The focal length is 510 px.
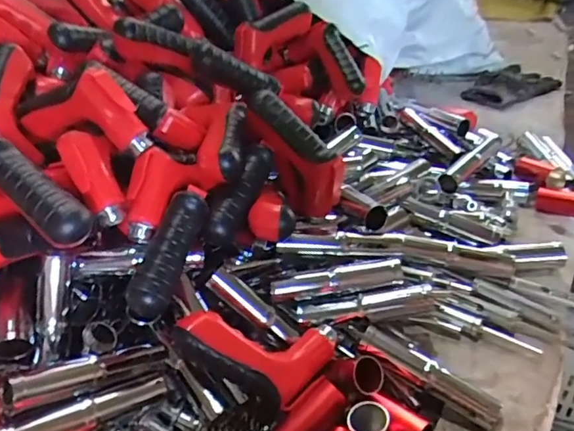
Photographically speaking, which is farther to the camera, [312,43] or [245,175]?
[312,43]

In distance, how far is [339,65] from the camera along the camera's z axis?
66.7cm

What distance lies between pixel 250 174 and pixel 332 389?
0.657ft

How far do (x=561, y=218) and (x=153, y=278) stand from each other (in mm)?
492

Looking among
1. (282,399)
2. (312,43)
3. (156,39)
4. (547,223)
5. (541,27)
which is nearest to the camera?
(282,399)

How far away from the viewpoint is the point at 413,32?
0.879 meters

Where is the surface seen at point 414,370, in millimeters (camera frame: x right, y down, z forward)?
(109, 132, 441)

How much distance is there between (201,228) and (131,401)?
15.1 centimetres

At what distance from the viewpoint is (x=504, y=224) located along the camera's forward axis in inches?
23.71

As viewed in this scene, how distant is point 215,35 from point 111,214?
1.261ft

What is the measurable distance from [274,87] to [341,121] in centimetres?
13.1

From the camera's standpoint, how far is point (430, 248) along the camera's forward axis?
1.734 feet

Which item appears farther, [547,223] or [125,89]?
[547,223]

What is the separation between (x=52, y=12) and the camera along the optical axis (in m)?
0.671

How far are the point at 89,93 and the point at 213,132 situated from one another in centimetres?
12.9

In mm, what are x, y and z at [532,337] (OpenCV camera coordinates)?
(235, 117, 494)

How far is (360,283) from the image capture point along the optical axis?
48.2cm

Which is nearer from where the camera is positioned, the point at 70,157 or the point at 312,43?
the point at 70,157

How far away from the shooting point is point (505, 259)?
20.21 inches

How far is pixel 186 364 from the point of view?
432mm

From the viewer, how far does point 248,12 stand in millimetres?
709

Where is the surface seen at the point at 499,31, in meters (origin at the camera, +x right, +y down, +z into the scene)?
(0.453, -0.393, 1.105)

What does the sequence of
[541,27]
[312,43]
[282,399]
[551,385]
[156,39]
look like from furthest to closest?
[541,27] → [312,43] → [156,39] → [551,385] → [282,399]
